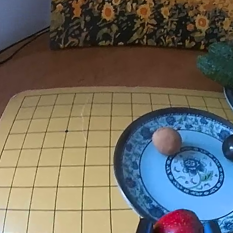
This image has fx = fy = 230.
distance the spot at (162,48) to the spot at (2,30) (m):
0.326
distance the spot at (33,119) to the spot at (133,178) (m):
0.142
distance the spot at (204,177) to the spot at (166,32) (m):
0.298
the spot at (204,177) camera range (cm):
19.0
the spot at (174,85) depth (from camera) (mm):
311
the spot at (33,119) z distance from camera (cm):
25.7
